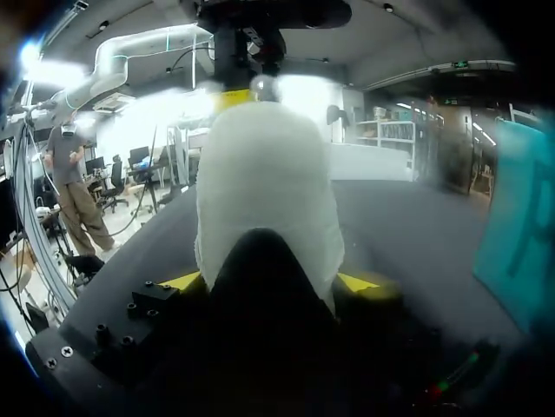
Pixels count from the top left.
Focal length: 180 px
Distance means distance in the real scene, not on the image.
how far away is the spot at 292,165 from the spot at 423,259 -> 17.3 centimetres
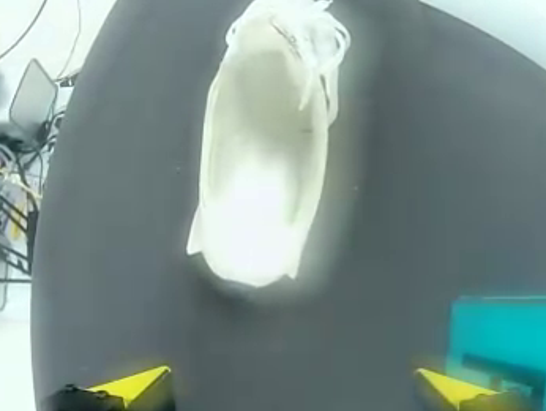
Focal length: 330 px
how far away is the spot at 120,248 from the spot at 538,316 -> 33.5 centimetres
